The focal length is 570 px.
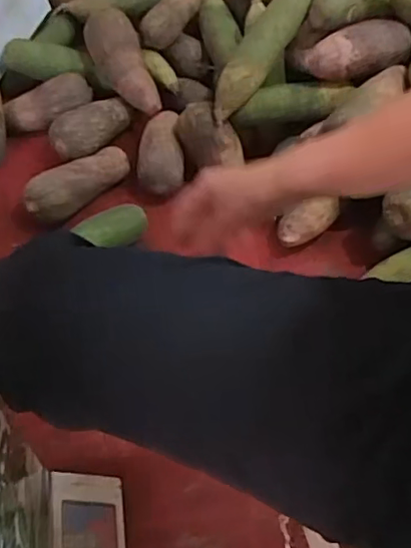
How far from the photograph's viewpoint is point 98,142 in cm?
83.9

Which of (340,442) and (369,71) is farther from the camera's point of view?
(369,71)

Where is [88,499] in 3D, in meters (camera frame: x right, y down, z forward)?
(-0.124, 0.239, 0.588)

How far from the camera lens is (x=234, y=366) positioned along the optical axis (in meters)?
0.375

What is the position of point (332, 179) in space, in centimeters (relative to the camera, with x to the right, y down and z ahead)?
(10.0, -7.5, 47.0)

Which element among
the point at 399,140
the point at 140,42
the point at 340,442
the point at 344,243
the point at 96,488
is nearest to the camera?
the point at 340,442

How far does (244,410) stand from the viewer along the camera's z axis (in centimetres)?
37.2

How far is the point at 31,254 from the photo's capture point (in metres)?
0.362

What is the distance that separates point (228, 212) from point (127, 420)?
0.229 m

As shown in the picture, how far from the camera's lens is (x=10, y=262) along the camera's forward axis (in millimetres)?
357

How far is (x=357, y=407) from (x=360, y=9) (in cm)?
64.7

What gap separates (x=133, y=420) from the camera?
1.198 feet

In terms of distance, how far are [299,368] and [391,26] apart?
64.3cm

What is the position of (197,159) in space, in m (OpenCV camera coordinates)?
(-0.013, -0.168, 0.852)

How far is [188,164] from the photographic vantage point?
87.2cm

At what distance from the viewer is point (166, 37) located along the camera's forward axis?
3.082 ft

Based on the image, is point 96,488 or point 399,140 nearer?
point 399,140

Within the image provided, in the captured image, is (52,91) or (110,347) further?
(52,91)

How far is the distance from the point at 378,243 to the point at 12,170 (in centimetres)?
56.0

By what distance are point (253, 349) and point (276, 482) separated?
8.8 centimetres

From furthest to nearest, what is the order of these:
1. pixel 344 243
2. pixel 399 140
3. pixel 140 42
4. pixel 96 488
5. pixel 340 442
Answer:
pixel 140 42, pixel 344 243, pixel 96 488, pixel 399 140, pixel 340 442

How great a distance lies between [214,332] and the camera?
0.377 m

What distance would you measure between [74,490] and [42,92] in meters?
0.595
